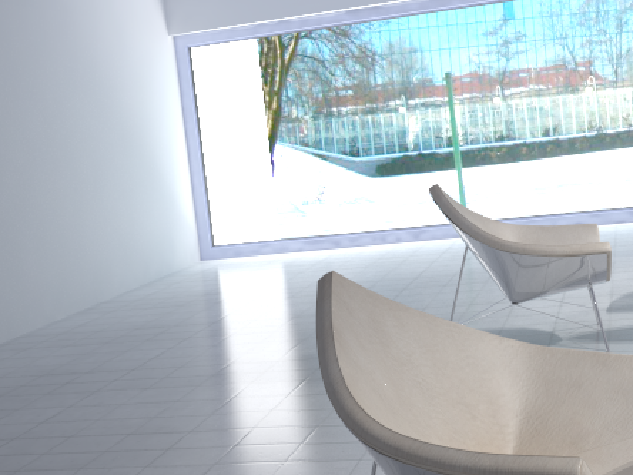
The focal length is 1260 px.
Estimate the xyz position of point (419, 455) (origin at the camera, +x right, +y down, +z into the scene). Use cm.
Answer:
(19, 40, 235)

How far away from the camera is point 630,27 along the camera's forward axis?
11844 millimetres

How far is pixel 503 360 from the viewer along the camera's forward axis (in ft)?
10.1

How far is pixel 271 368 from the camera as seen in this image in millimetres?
5844

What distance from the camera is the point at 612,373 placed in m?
3.01

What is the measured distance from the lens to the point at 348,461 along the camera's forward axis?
4.11 meters

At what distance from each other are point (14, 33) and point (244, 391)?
3.77m

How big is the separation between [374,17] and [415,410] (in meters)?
8.19

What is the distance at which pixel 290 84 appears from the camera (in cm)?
1263

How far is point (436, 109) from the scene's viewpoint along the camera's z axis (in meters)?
12.3

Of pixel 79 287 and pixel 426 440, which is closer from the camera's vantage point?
pixel 426 440

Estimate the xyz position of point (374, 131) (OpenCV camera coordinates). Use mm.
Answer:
(556, -1029, 12484)

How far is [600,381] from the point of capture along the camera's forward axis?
3006 millimetres

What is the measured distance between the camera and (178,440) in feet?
15.2

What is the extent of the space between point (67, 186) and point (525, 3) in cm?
526

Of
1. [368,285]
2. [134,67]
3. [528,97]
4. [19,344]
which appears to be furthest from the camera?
[528,97]

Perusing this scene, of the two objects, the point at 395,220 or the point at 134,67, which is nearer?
the point at 134,67

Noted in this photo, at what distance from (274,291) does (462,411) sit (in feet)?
18.6

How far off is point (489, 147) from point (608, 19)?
5.13 feet

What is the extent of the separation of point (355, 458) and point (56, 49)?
17.7 feet

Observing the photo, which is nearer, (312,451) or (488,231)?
(312,451)

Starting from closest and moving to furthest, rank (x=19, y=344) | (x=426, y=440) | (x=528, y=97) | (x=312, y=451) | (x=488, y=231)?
(x=426, y=440)
(x=312, y=451)
(x=488, y=231)
(x=19, y=344)
(x=528, y=97)

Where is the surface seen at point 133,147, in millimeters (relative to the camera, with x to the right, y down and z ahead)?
(-1453, -713, 9963)
